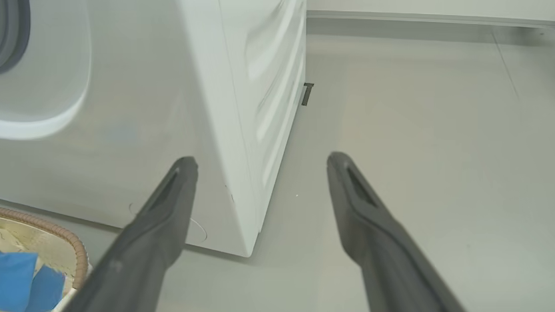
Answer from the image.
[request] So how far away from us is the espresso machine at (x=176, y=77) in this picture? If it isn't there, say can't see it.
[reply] can't see it
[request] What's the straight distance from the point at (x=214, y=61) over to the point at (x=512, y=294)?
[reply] Around 48.4 centimeters.
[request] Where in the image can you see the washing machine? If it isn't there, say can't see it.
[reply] (x=138, y=49)
